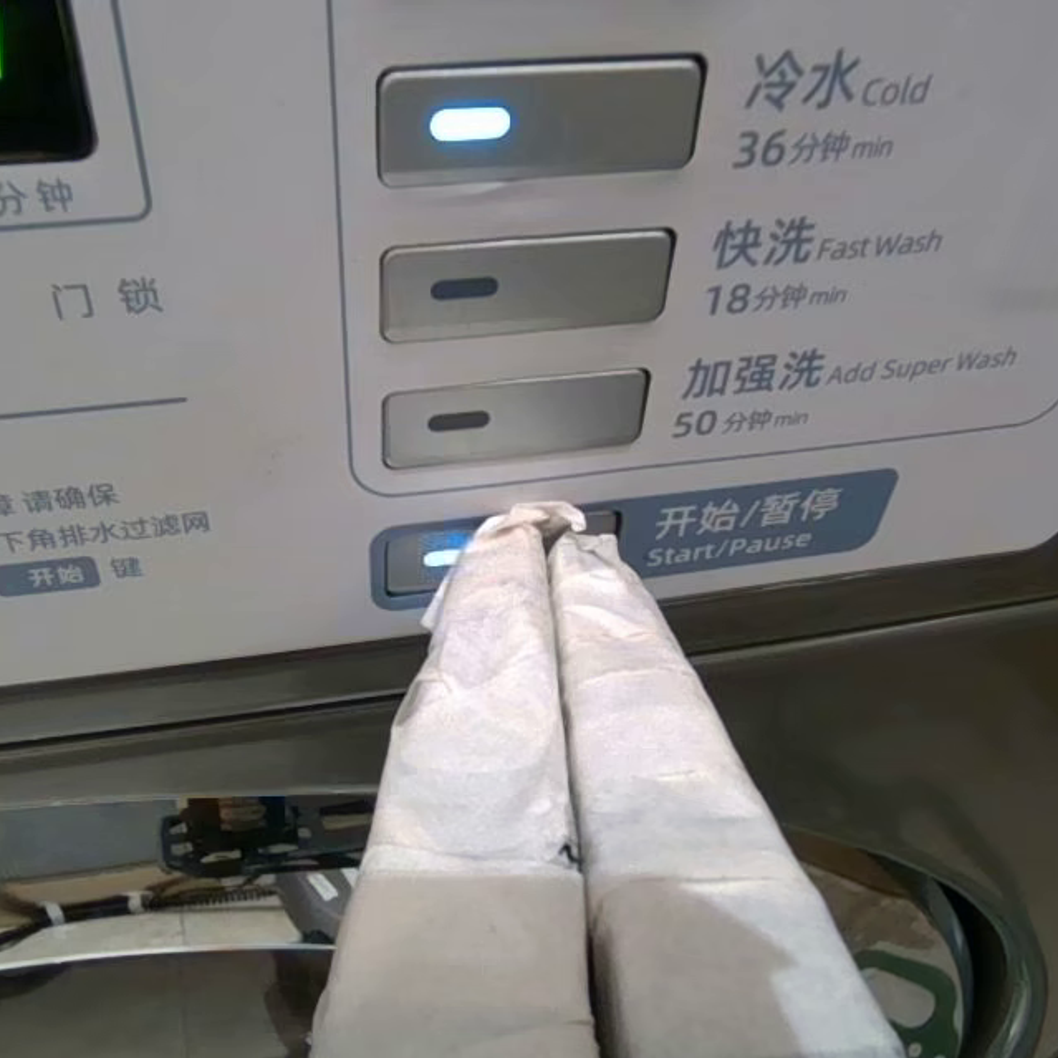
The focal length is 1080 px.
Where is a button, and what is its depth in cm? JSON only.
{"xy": [535, 118], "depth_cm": 8.4}
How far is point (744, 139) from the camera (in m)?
0.087
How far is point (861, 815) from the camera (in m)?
0.195
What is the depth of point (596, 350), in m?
0.101
